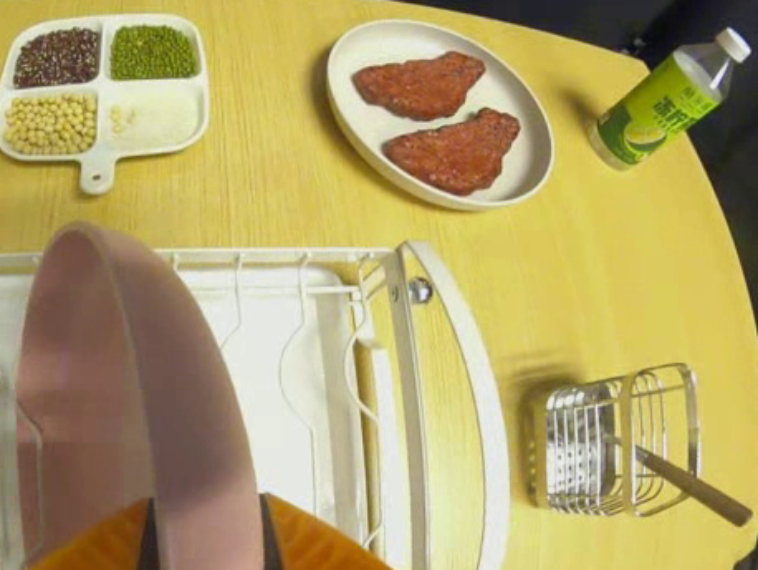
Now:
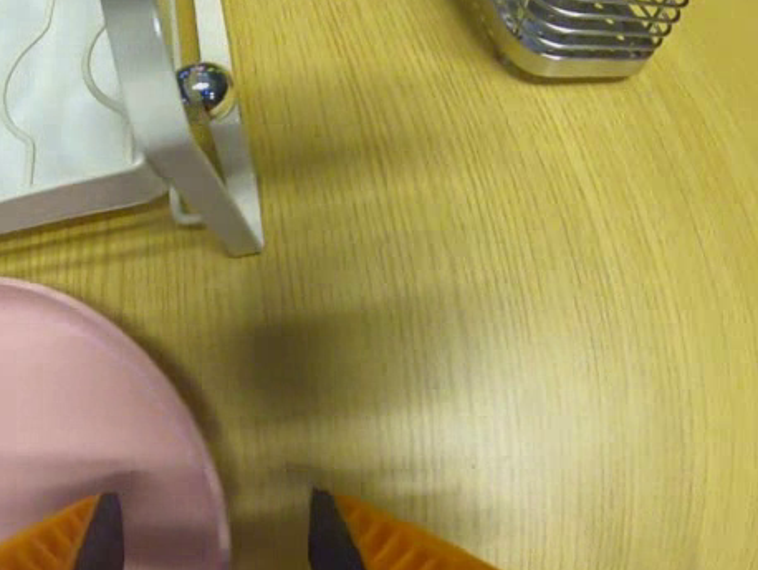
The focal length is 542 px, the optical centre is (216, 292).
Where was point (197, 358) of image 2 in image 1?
out of view
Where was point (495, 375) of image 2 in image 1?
out of view
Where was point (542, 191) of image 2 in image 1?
out of view
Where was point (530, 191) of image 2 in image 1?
out of view
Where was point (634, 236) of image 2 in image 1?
out of view
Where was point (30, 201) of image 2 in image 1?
out of view
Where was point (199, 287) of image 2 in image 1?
out of view
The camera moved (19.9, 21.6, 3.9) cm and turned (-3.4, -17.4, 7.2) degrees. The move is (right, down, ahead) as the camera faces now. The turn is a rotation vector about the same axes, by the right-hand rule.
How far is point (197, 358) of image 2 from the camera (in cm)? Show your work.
Match in image 1: out of view, so can't triangulate
Depth by eye ≈ 18.8 cm
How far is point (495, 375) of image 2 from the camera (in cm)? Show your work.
Match in image 1: out of view, so can't triangulate
Depth by eye ≈ 15.1 cm
